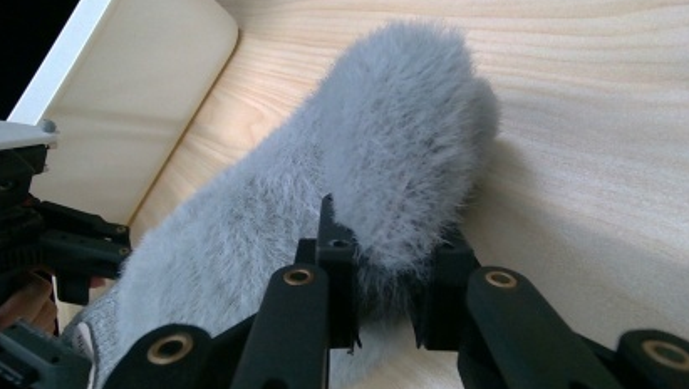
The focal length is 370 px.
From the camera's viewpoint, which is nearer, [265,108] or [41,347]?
[41,347]

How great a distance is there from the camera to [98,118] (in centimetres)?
26.9

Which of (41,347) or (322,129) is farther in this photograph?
(41,347)

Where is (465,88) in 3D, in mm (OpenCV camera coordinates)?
(28, -24, 83)

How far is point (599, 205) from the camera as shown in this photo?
112 millimetres

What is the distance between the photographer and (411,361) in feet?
0.41

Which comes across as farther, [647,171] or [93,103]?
[93,103]

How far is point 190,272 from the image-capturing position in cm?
13.1

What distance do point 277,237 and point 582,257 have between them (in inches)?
3.65

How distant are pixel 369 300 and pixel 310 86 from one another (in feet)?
0.58

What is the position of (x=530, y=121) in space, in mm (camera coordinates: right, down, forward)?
(69, -27, 136)

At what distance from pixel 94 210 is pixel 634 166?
1.146 ft

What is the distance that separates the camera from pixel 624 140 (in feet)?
0.38

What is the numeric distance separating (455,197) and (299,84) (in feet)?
0.60

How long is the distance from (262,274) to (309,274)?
0.142 feet

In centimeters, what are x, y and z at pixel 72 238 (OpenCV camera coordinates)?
(-15.6, 2.6, 20.7)

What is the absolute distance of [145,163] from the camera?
310 mm

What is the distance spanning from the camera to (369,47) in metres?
0.09

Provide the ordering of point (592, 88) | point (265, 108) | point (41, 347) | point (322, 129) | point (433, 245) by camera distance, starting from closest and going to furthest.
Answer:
point (433, 245) → point (322, 129) → point (592, 88) → point (41, 347) → point (265, 108)

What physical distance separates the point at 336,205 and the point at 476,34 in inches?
4.88

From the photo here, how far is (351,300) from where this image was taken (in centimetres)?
7.7

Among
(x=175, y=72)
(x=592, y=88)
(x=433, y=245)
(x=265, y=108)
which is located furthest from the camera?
(x=175, y=72)

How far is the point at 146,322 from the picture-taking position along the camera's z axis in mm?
134
